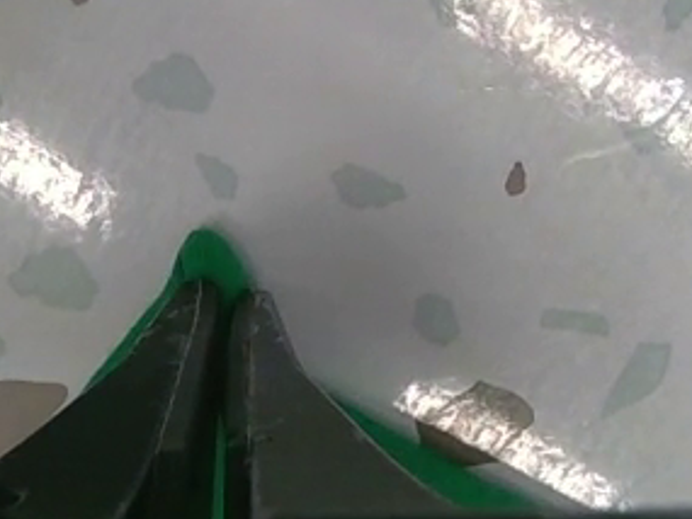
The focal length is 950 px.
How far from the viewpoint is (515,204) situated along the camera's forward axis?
0.148 metres

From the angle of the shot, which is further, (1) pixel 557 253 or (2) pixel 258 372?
(1) pixel 557 253

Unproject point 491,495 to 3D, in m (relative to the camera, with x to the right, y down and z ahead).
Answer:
(0.024, 0.039, 0.164)

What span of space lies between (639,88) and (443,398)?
0.190ft

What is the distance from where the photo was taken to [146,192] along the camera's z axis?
5.84 inches

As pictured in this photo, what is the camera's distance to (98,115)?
0.144 metres

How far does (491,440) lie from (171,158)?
6.9 centimetres

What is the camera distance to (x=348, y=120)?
0.144 meters

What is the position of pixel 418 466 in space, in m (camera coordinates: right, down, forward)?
(0.012, 0.034, 0.163)

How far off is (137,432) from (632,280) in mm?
90

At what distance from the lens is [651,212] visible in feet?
0.485

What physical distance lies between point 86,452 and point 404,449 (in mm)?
85

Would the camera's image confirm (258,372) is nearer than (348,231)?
Yes

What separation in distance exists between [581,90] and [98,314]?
0.084 meters

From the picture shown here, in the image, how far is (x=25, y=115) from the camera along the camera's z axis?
144mm

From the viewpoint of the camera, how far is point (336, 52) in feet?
0.461

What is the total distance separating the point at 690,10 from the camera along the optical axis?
138mm

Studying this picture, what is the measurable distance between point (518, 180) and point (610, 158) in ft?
0.046

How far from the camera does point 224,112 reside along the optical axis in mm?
144

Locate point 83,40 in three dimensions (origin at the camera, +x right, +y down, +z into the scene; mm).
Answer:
(-40, -34, 140)
